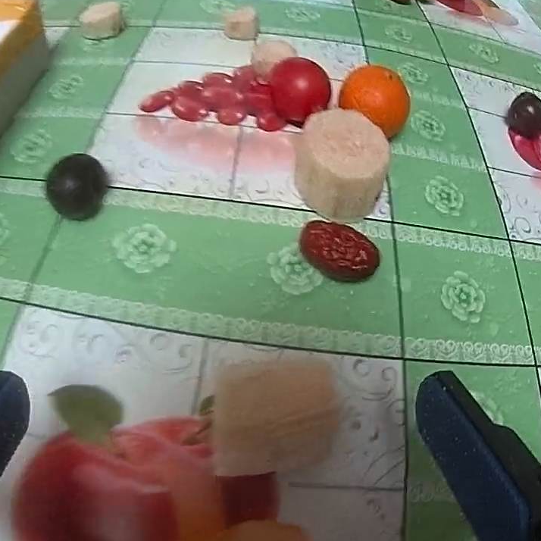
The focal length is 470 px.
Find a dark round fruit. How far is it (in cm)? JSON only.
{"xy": [75, 184], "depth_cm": 17.0}
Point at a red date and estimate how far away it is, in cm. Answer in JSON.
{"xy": [340, 252], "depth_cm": 15.6}
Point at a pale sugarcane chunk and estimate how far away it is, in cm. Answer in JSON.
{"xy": [340, 150], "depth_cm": 16.8}
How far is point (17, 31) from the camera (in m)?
0.20
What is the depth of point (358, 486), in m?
0.12
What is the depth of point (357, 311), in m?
0.16
